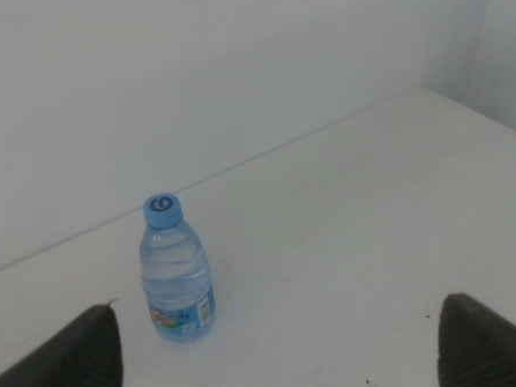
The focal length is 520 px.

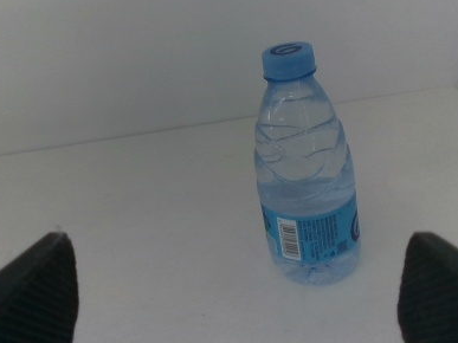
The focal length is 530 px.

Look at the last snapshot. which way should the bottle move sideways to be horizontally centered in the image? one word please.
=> Left.
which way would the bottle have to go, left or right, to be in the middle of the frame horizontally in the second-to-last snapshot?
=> Right.
